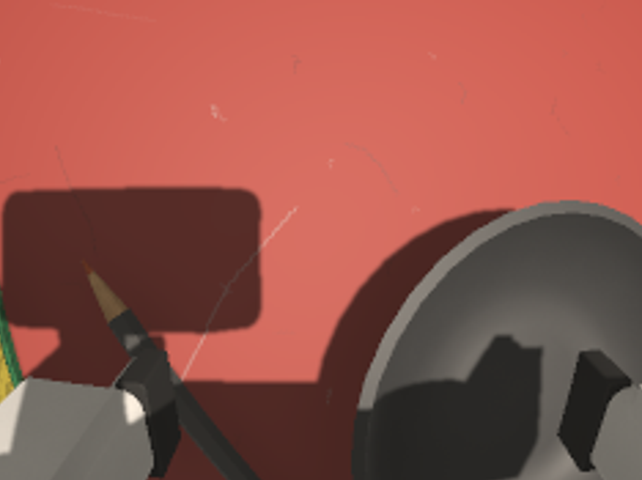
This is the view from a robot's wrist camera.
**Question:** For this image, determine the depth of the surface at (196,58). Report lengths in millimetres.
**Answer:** 119 mm.

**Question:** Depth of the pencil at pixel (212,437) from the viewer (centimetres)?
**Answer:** 10.9 cm.

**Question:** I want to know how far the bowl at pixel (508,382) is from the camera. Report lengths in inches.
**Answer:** 4.9 in.

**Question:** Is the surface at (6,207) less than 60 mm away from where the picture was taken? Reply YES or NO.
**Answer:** NO.

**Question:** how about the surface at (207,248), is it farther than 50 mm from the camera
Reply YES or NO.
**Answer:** YES.

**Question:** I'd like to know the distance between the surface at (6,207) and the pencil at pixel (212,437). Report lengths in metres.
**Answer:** 0.082 m.

